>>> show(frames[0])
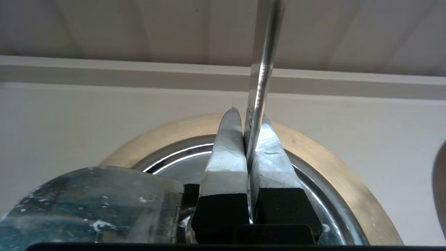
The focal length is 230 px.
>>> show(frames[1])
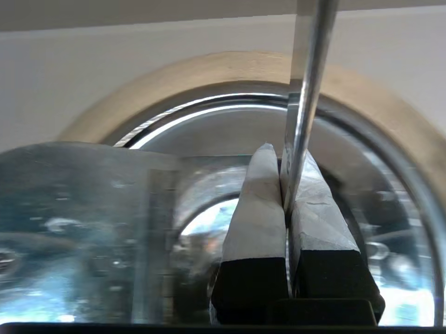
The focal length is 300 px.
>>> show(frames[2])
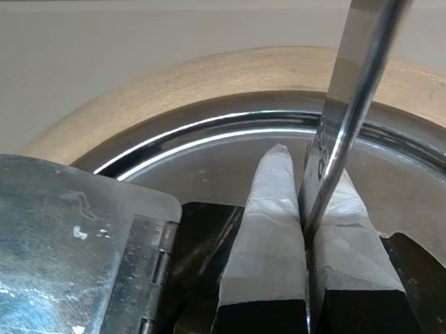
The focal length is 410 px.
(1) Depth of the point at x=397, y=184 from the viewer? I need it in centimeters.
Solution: 16 centimeters
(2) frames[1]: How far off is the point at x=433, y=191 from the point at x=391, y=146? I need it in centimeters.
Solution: 4 centimeters
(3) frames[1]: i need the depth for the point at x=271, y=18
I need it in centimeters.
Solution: 27 centimeters
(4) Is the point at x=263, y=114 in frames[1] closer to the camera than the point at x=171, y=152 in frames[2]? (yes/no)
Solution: No
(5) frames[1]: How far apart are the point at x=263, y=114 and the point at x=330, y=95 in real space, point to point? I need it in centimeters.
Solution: 5 centimeters
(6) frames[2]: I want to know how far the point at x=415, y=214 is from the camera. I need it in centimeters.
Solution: 15 centimeters
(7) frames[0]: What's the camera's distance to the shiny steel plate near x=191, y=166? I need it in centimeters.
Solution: 23 centimeters
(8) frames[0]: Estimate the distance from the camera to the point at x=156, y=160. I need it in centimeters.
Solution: 23 centimeters
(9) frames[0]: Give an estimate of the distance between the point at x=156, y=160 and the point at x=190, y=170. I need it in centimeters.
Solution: 4 centimeters
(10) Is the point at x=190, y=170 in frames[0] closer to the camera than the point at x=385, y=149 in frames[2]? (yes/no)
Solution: No
